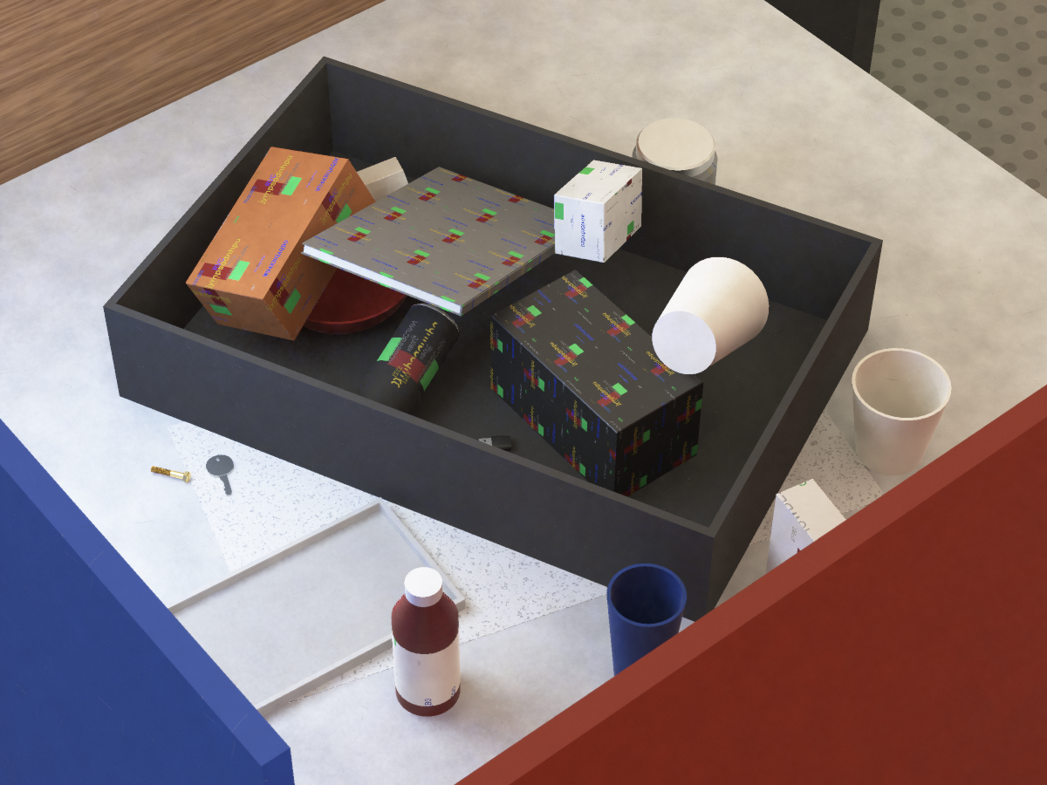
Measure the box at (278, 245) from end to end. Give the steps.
Actual span ≈ 18.6 cm
Edge pixels: (230, 326), (333, 156)
Span in the image = √((333 − 230)² + (326 − 156)²) = 199 px
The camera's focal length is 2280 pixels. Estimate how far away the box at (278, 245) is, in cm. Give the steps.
Distance = focal length × actual span ÷ span in the image = 2280 × 18.6 ÷ 199 = 213.1 cm
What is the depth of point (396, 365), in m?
2.082
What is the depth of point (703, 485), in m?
2.071
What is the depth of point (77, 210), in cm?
232.0
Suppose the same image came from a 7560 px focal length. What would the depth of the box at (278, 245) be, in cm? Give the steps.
Distance = focal length × actual span ÷ span in the image = 7560 × 18.6 ÷ 199 = 706.6 cm
